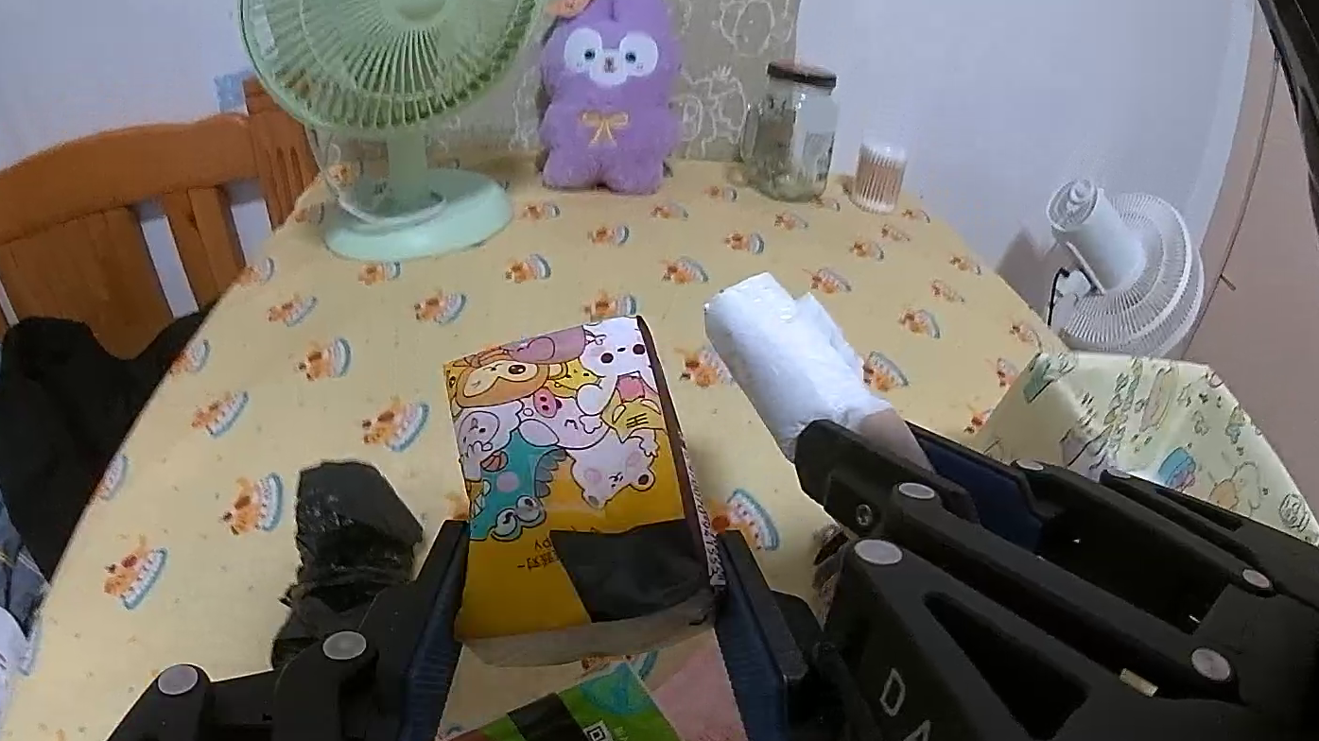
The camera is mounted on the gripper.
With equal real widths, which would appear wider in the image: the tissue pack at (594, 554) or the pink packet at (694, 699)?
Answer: The tissue pack
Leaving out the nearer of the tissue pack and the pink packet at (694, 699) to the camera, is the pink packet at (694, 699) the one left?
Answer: Yes
